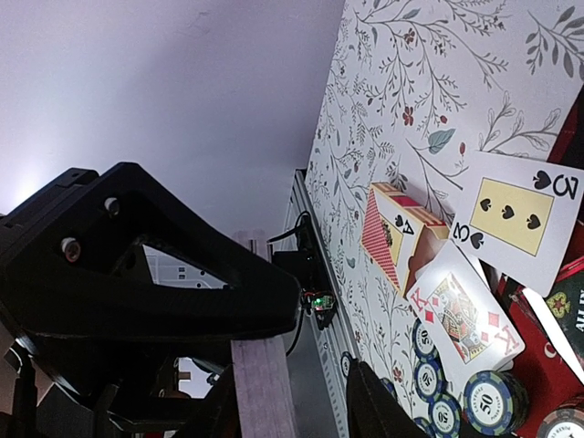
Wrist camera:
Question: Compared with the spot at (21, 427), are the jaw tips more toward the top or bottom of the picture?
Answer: top

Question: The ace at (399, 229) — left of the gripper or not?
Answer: nope

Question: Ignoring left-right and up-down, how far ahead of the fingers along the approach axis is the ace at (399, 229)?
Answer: 14.2 cm

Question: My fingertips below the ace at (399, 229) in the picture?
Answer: yep

